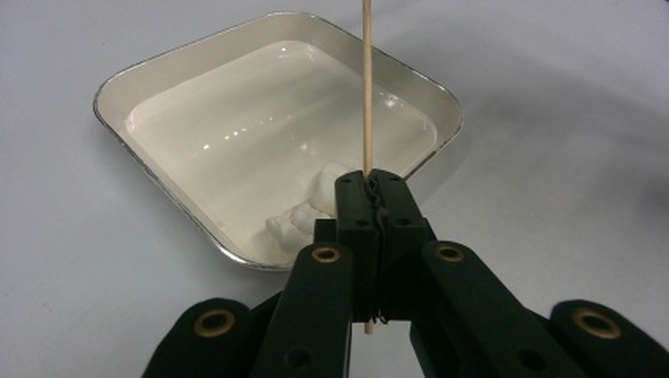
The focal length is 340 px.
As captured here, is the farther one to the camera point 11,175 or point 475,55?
point 475,55

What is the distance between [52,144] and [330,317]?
0.190 meters

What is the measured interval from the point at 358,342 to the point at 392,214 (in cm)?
7.0

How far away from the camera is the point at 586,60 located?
267 mm

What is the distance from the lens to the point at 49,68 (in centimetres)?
20.7

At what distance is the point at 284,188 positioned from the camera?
0.166m

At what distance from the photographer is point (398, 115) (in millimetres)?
205

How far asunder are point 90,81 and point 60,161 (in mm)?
64

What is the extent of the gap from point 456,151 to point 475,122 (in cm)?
3.2

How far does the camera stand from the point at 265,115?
7.69 inches

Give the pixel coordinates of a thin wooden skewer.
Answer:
(366, 95)

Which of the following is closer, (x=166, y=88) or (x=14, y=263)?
(x=14, y=263)

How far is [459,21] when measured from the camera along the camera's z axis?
0.286 metres

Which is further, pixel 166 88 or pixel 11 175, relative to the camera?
pixel 166 88

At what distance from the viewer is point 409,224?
7.7 cm

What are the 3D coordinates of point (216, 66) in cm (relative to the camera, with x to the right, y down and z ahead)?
(-7.4, -7.8, 21.5)

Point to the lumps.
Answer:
[311,211]

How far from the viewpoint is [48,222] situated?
0.482 feet

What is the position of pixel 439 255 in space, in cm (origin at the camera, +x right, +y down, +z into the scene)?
(2.2, 1.4, 7.1)
